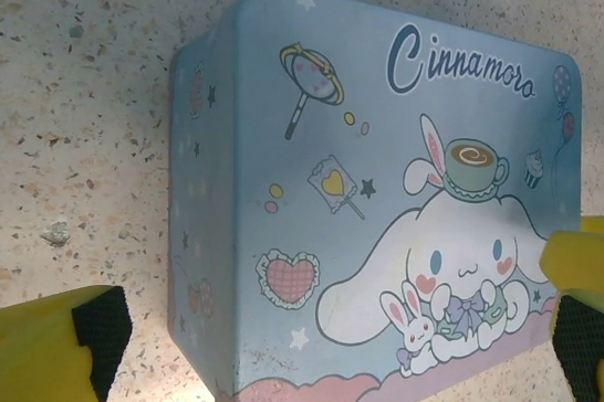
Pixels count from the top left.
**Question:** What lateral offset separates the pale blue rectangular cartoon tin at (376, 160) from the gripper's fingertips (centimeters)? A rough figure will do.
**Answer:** Right: 1 centimeter

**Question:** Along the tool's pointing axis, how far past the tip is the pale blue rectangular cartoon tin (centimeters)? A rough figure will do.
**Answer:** 5 centimeters

